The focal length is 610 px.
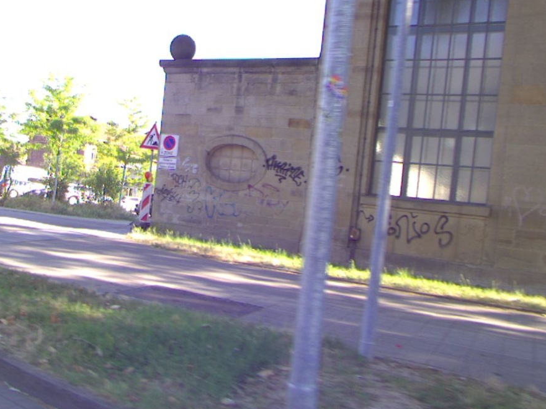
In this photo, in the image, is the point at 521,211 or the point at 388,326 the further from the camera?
the point at 521,211

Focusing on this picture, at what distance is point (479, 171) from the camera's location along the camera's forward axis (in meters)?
13.8

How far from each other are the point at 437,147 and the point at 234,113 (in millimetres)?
4906

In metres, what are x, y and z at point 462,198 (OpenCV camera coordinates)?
(4.02, -0.12, 13.92)

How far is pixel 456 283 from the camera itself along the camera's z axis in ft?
42.5

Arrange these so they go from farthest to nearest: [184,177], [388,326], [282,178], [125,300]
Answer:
[184,177] → [282,178] → [388,326] → [125,300]

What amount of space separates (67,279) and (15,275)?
0.74 m

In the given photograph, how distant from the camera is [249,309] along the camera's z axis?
303 inches

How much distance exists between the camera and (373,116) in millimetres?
14246

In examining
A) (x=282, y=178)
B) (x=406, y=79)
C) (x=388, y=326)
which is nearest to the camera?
(x=406, y=79)

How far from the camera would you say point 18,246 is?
10678 mm

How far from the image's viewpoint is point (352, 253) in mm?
14090

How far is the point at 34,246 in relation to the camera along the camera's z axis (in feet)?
35.7

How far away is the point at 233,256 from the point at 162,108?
18.9ft

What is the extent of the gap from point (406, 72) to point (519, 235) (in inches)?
326

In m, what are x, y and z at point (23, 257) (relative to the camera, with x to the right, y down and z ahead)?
(-4.07, 0.84, 9.58)

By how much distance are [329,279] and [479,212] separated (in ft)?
32.3

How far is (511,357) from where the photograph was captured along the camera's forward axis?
22.6 feet

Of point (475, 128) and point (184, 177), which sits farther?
point (184, 177)

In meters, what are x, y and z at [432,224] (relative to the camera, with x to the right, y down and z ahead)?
(3.32, 0.41, 13.58)

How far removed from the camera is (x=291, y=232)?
14.9 meters

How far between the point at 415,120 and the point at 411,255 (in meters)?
2.94

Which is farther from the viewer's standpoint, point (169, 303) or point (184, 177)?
point (184, 177)
